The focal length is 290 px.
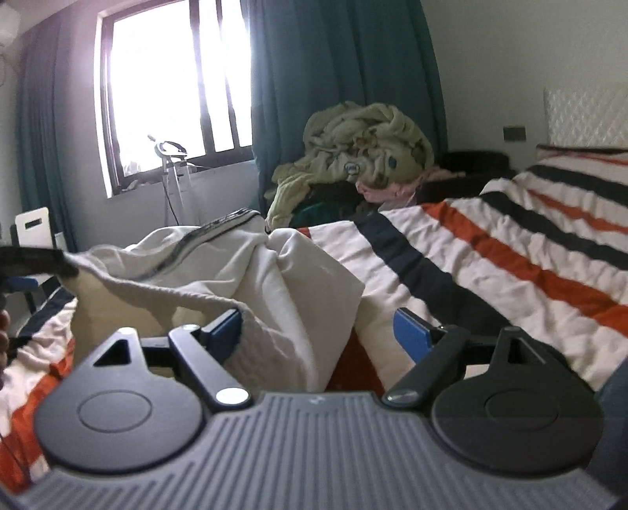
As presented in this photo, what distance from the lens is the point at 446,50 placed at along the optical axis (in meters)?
1.63

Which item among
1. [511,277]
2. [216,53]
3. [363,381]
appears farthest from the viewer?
[216,53]

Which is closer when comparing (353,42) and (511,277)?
(511,277)

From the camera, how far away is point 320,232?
73.6cm

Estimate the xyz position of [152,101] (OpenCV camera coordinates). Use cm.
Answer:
(-116.3, -99.0, 161.4)

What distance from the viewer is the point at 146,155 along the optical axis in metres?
1.70

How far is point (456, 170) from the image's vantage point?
178.0cm

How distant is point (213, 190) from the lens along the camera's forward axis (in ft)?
5.64

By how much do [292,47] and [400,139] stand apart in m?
0.94

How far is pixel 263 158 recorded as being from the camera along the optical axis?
5.446 feet

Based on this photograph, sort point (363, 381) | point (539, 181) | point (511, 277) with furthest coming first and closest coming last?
1. point (539, 181)
2. point (511, 277)
3. point (363, 381)

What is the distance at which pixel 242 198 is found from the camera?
1763mm

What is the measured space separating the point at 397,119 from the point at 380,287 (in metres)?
1.17

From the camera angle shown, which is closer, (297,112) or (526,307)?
(526,307)

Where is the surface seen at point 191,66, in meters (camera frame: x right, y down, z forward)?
(-0.894, -1.233, 1.618)

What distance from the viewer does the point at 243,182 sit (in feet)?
5.76

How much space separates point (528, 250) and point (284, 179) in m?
1.25

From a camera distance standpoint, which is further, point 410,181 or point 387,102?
point 387,102

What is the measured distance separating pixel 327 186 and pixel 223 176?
2.295ft

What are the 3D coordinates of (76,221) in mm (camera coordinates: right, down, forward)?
(-1676, -152, 1496)

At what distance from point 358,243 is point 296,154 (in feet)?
4.02

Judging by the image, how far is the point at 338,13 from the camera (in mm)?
1557

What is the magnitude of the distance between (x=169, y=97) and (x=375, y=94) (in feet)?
4.67
